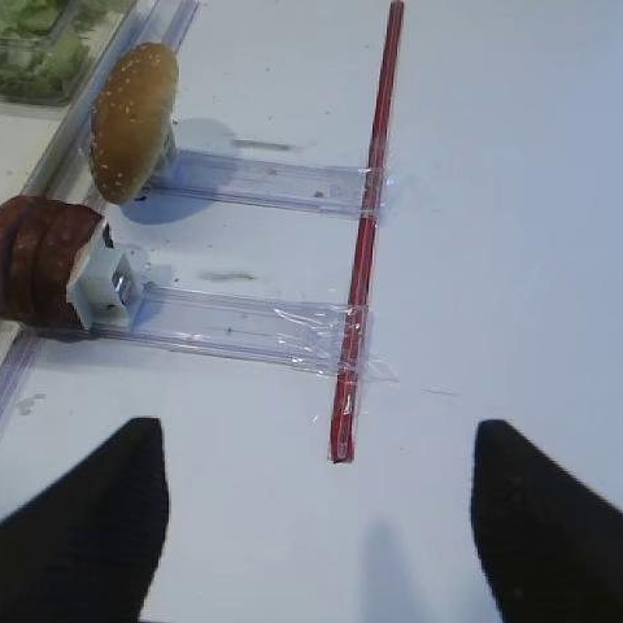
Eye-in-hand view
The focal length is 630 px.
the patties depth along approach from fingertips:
18cm
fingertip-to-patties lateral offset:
13cm left
